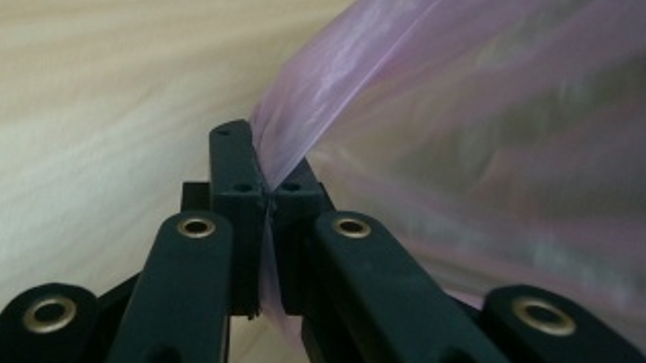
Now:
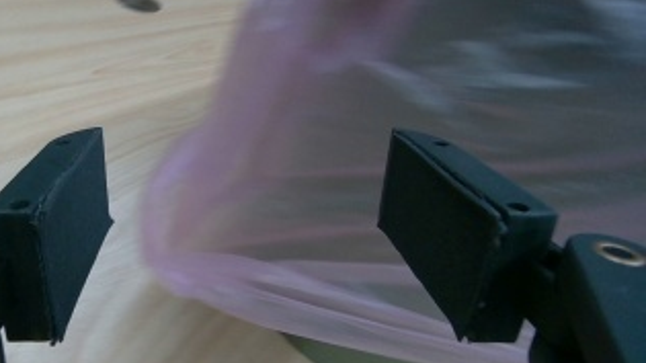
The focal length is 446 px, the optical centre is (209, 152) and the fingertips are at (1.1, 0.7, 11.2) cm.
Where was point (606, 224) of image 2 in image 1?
out of view
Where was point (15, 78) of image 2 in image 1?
out of view
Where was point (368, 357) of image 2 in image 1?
out of view
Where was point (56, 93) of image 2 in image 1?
[111, 16]
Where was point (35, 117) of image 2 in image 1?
[80, 51]
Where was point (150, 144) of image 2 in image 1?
[231, 104]
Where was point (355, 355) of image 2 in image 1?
out of view
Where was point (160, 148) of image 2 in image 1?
[245, 111]
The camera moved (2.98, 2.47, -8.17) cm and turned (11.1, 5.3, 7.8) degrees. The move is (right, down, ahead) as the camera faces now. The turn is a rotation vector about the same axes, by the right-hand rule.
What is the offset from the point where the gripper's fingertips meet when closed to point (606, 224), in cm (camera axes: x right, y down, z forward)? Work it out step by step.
Match in image 1: out of view, so can't triangulate
Depth ≈ 12.7 cm
Right of the camera ≈ 11.5 cm
Down from the camera ≈ 2.1 cm
Offset = (right, down, depth) − fingertips = (11.5, 2.1, 12.7) − (1.1, 0.7, 11.2) = (10.4, 1.4, 1.5) cm
Between the fingers? no
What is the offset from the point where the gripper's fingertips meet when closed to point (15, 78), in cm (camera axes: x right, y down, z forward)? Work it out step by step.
Match in image 1: out of view, so can't triangulate
Depth ≈ 30.9 cm
Right of the camera = (x − centre x) × depth / focal length = (15 − 209) × 30.9 / 446 = -13.4 cm
Down from the camera = (y − centre y) × depth / focal length = (78 − 152) × 30.9 / 446 = -5.1 cm
Offset = (right, down, depth) − fingertips = (-13.4, -5.1, 30.9) − (1.1, 0.7, 11.2) = (-14.5, -5.8, 19.7) cm
Between the fingers? no
